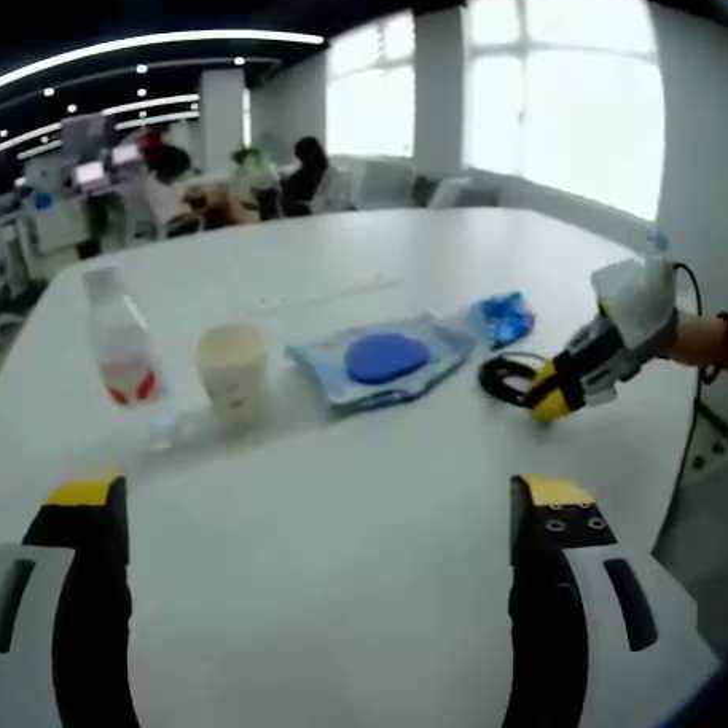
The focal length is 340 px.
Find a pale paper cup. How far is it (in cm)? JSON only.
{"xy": [230, 349], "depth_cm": 29.9}
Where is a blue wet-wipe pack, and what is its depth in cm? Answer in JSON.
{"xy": [375, 365], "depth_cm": 37.3}
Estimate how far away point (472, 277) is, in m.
0.64
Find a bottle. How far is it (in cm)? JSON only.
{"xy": [117, 328], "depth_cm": 21.8}
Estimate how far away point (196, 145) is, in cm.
490.7
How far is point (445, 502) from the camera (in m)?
0.23
